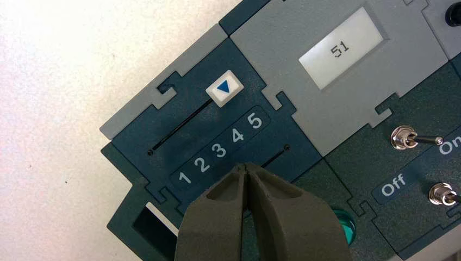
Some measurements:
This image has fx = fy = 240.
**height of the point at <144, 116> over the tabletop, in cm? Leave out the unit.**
8.8

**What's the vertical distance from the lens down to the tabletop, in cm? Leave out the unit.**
23.5

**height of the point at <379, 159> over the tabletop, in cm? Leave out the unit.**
8.8

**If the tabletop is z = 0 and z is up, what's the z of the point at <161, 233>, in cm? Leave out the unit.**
7.7

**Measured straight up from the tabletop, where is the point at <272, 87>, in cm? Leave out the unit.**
8.7

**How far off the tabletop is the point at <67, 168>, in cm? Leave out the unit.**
0.0

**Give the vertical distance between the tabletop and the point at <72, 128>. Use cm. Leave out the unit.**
0.0

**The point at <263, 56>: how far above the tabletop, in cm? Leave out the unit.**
8.7

